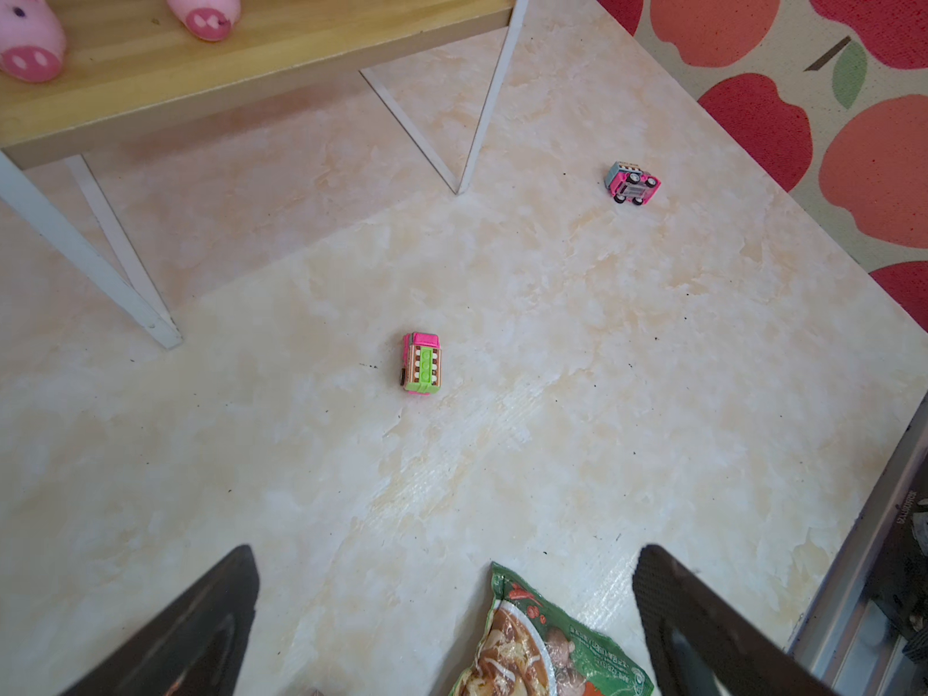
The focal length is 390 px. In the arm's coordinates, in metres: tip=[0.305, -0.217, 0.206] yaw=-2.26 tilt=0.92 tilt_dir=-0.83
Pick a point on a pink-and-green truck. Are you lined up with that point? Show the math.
Pink-and-green truck: pixel (421, 362)
Spot straight below the gripper: (394, 547)
Gap right in the picture ≈ 0.012 m
Gap up in the picture ≈ 0.115 m
Picture right, in the arm's axes = (cos(yaw), sin(yaw)) = (cos(-2.26), sin(-2.26)) = (-0.636, -0.772)
Picture up, in the arm's axes = (-sin(yaw), cos(yaw)) = (0.772, -0.636)
Move = gap right * picture right + gap up * picture up = 0.012 * (-0.636, -0.772) + 0.115 * (0.772, -0.636) = (0.081, -0.082) m
Goal = tip + move = (0.305, -0.217) + (0.081, -0.082) = (0.386, -0.299) m
Length of the move = sqrt(0.081^2 + (-0.082)^2) = 0.115 m
Lined up (within 0.02 m)? 0.115 >= 0.02, so no
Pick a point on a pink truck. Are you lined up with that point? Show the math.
Pink truck: pixel (632, 182)
Spot straight below the gripper: (394, 547)
Gap right in the picture ≈ 0.238 m
Gap up in the picture ≈ 0.329 m
Picture right, in the arm's axes = (cos(yaw), sin(yaw)) = (cos(-2.26), sin(-2.26)) = (-0.636, -0.772)
Picture up, in the arm's axes = (-sin(yaw), cos(yaw)) = (0.772, -0.636)
Move = gap right * picture right + gap up * picture up = 0.238 * (-0.636, -0.772) + 0.329 * (0.772, -0.636) = (0.103, -0.393) m
Goal = tip + move = (0.305, -0.217) + (0.103, -0.393) = (0.408, -0.610) m
Length of the move = sqrt(0.103^2 + (-0.393)^2) = 0.406 m
Lined up (within 0.02 m)? 0.406 >= 0.02, so no
